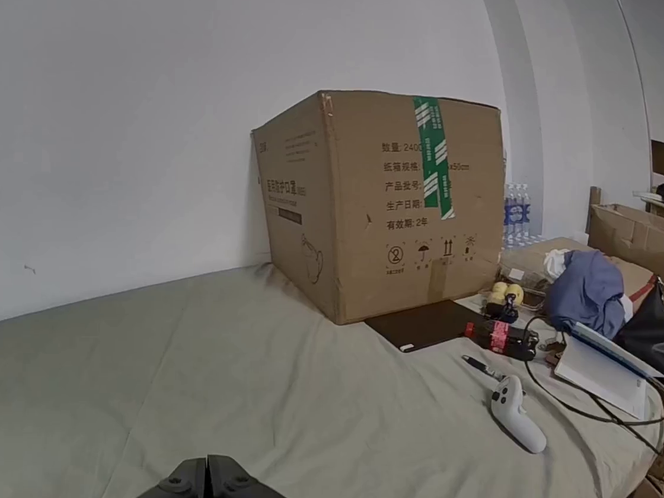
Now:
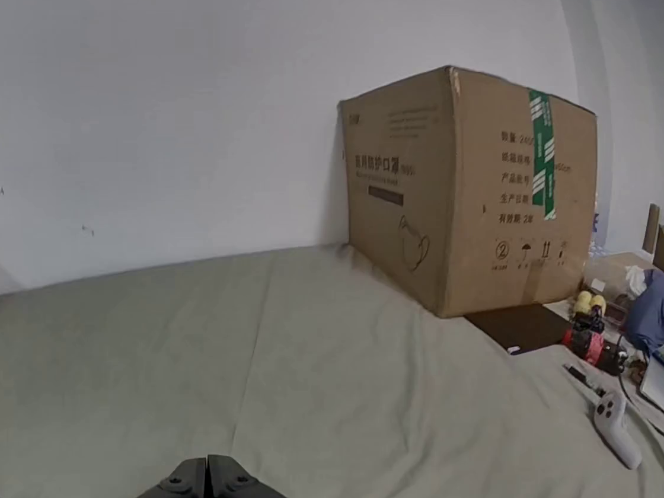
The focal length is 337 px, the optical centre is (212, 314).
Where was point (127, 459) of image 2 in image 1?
[44, 462]
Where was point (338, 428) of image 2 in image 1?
[215, 428]
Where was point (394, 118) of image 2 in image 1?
[288, 143]
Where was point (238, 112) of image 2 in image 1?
[157, 150]
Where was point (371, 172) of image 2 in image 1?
[278, 195]
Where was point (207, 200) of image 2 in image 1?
[134, 233]
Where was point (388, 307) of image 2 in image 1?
[288, 319]
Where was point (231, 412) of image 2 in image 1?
[129, 420]
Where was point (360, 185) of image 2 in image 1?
[272, 208]
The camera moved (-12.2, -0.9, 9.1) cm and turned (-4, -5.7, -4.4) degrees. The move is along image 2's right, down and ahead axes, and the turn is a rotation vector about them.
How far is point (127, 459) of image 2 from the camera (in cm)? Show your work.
Match in image 1: (44, 462)
Lens distortion: too large to triangulate
Depth ~ 40.5 cm
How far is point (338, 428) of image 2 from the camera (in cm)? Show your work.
Match in image 1: (215, 428)
Lens distortion: too large to triangulate
Depth ~ 40.2 cm
